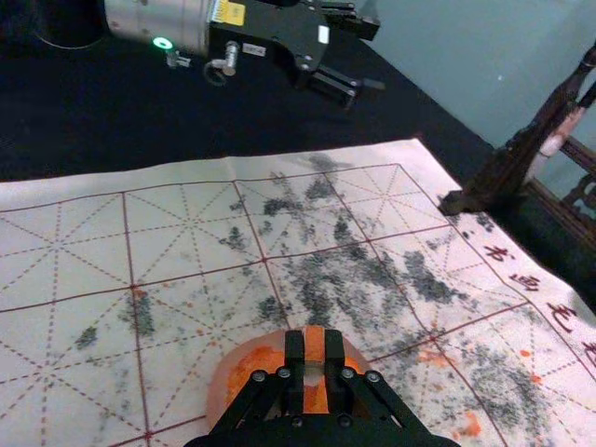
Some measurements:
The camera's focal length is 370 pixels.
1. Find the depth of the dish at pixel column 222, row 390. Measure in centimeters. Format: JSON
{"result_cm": 20.5}
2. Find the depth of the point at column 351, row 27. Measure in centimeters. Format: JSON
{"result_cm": 33.6}
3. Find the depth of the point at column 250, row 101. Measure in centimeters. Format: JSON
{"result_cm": 46.9}
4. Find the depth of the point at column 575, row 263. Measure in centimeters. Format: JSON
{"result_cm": 34.7}
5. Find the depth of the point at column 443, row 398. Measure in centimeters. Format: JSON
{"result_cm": 23.6}
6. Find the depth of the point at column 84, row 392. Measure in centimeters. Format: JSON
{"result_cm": 20.9}
